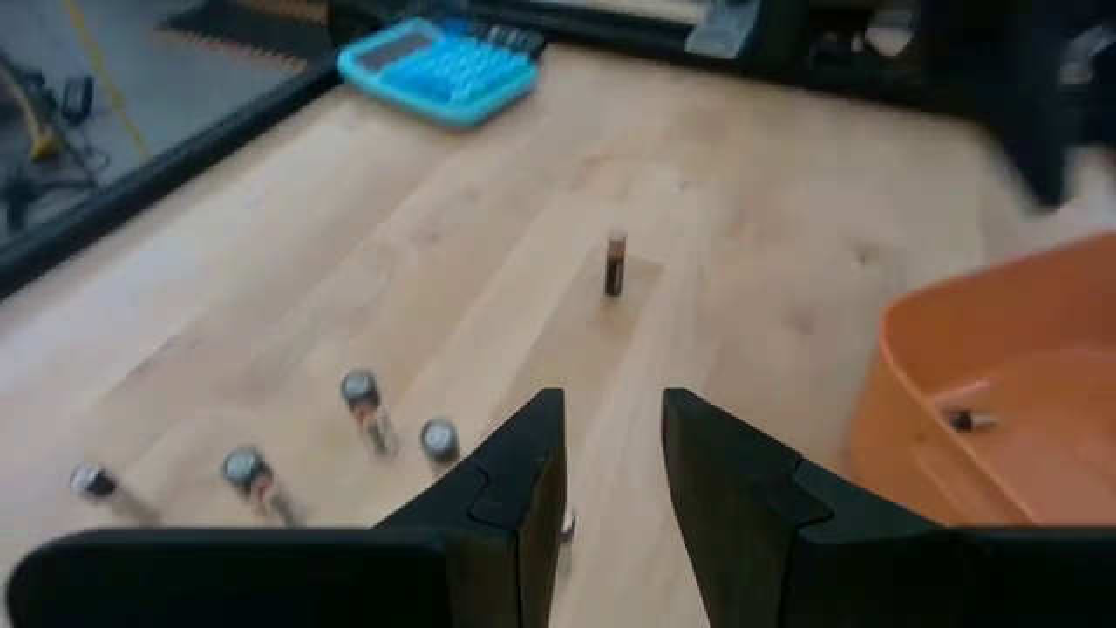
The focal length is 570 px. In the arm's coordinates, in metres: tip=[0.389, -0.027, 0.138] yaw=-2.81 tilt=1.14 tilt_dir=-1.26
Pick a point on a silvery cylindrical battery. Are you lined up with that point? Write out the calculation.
Silvery cylindrical battery: at (95, 482)
Going straight down, the gripper lands: below the image
Error right in the image: about -0.183 m
Error up in the image: about 0.042 m
Image right, in the arm's axes = (cos(yaw), sin(yaw)) = (cos(-2.81), sin(-2.81)) = (-0.946, -0.326)
Image up, in the arm's axes = (-sin(yaw), cos(yaw)) = (0.326, -0.946)
Move = error right * image right + error up * image up = -0.183 * (-0.946, -0.326) + 0.042 * (0.326, -0.946) = (0.187, 0.020) m
New position = tip + move = (0.389, -0.027) + (0.187, 0.020) = (0.576, -0.007) m
Length of the move = sqrt(0.187^2 + 0.020^2) = 0.188 m
Lined up (within 0.02 m)? 0.188 >= 0.02, so no
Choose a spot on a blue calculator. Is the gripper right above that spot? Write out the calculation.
Blue calculator: at (450, 77)
Going straight down, the gripper lands: below the image
Error right in the image: about -0.101 m
Error up in the image: about 0.413 m
Image right, in the arm's axes = (cos(yaw), sin(yaw)) = (cos(-2.81), sin(-2.81)) = (-0.946, -0.326)
Image up, in the arm's axes = (-sin(yaw), cos(yaw)) = (0.326, -0.946)
Move = error right * image right + error up * image up = -0.101 * (-0.946, -0.326) + 0.413 * (0.326, -0.946) = (0.230, -0.358) m
New position = tip + move = (0.389, -0.027) + (0.230, -0.358) = (0.619, -0.385) m
Length of the move = sqrt(0.230^2 + (-0.358)^2) = 0.426 m
Lined up (within 0.02 m)? 0.426 >= 0.02, so no
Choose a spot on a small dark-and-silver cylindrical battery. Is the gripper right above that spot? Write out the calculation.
Small dark-and-silver cylindrical battery: at (361, 398)
Going straight down, the gripper lands: below the image
Error right in the image: about -0.090 m
Error up in the image: about 0.077 m
Image right, in the arm's axes = (cos(yaw), sin(yaw)) = (cos(-2.81), sin(-2.81)) = (-0.946, -0.326)
Image up, in the arm's axes = (-sin(yaw), cos(yaw)) = (0.326, -0.946)
Move = error right * image right + error up * image up = -0.090 * (-0.946, -0.326) + 0.077 * (0.326, -0.946) = (0.110, -0.044) m
New position = tip + move = (0.389, -0.027) + (0.110, -0.044) = (0.499, -0.071) m
Length of the move = sqrt(0.110^2 + (-0.044)^2) = 0.118 m
Lined up (within 0.02 m)? 0.118 >= 0.02, so no
